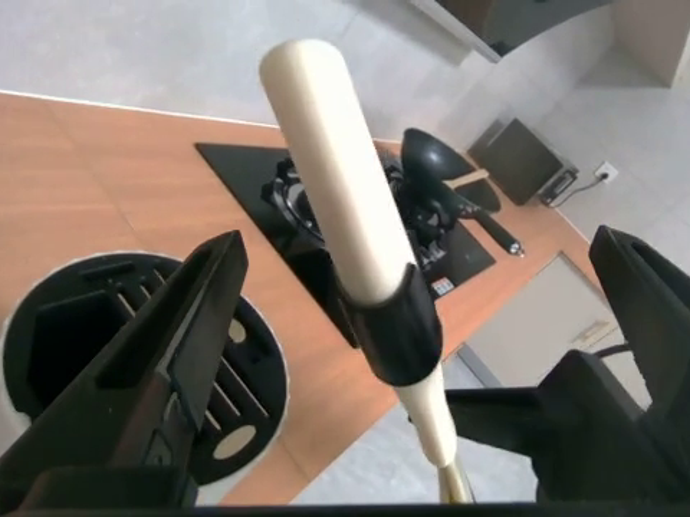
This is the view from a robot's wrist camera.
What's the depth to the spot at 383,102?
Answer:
1180 millimeters
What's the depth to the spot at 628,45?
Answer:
1637 millimeters
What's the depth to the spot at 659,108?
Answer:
1699 millimeters
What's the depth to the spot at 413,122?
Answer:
1360 millimeters
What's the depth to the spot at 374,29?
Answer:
960 millimeters
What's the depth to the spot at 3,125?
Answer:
556 millimeters
